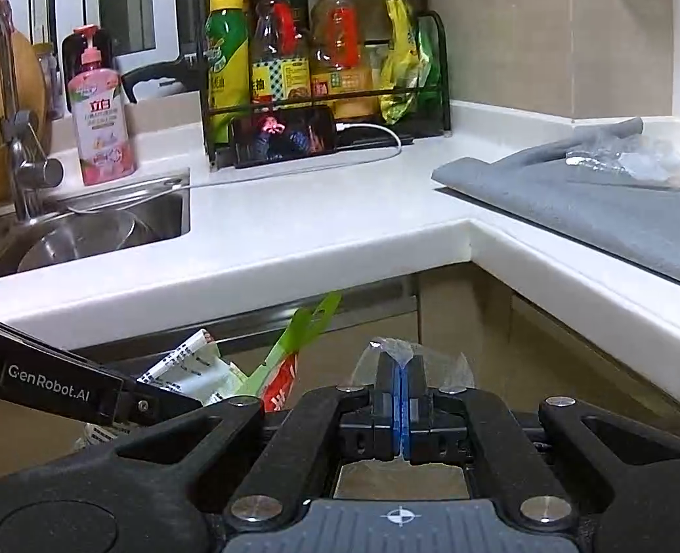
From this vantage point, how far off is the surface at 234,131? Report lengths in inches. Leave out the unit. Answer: 27
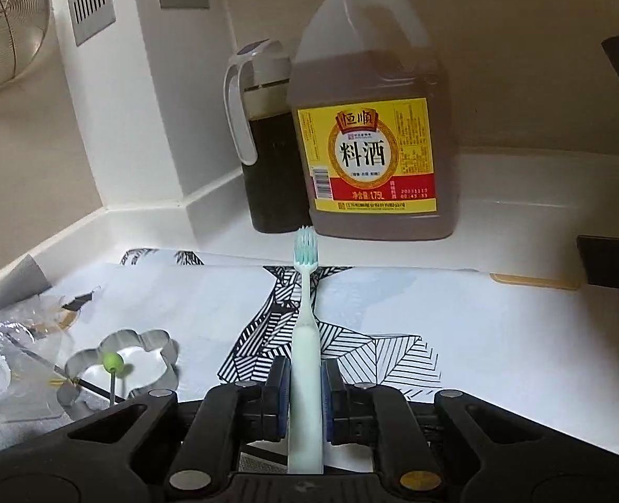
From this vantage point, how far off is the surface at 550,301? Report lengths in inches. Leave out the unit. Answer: 7
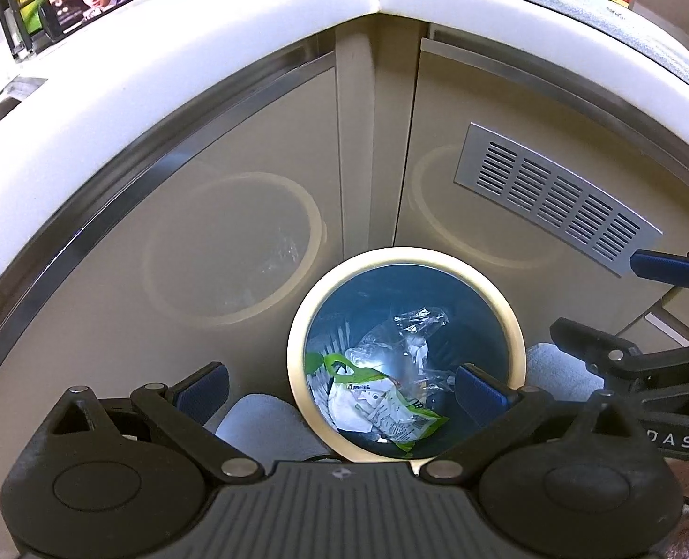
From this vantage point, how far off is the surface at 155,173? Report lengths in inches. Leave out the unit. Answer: 7
